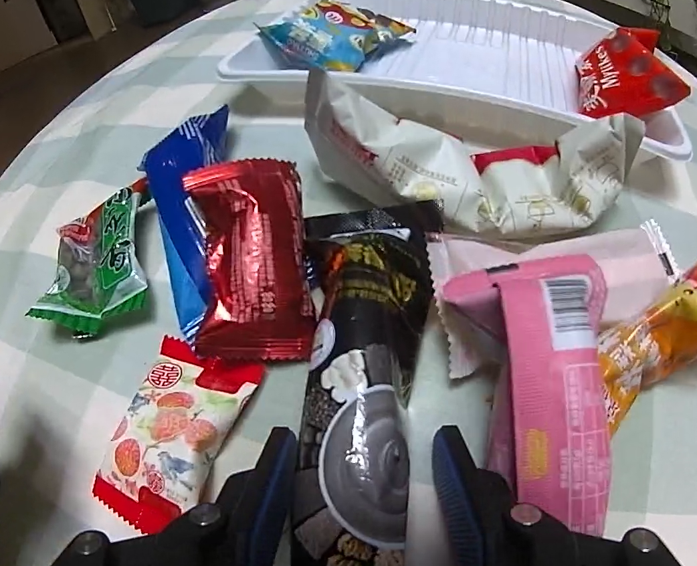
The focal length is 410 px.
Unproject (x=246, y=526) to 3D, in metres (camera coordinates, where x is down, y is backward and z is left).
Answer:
(0.047, -0.068, 0.021)

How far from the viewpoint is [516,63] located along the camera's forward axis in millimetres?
267

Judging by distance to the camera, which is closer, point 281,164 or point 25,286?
point 281,164

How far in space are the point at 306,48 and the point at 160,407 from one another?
23.3 centimetres

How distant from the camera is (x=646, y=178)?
7.17 inches

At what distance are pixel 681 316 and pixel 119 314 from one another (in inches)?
8.23

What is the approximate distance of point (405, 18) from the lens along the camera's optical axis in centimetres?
32.7

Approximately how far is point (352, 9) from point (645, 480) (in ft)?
1.082

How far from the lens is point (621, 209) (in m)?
0.169

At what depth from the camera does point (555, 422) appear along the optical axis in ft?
0.273

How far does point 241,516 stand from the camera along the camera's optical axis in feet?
0.233

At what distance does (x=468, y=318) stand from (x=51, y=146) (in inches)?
13.84

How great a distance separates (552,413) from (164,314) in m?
0.145

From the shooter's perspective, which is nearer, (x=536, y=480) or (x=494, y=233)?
(x=536, y=480)

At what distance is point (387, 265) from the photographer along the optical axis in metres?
0.124

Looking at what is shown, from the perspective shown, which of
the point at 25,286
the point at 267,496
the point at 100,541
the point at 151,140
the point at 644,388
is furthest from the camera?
the point at 151,140

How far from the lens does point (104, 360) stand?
0.484 feet

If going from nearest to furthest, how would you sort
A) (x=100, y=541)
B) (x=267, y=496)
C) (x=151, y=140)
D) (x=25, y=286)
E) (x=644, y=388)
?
(x=100, y=541), (x=267, y=496), (x=644, y=388), (x=25, y=286), (x=151, y=140)

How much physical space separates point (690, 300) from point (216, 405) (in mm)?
163

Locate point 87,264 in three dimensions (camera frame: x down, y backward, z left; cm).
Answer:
(-1.2, -16.4, 12.3)

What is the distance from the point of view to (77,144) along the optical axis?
25.6 centimetres

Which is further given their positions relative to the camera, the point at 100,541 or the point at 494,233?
the point at 494,233

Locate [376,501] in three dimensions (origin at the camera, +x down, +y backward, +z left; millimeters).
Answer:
(48, -81, -6)
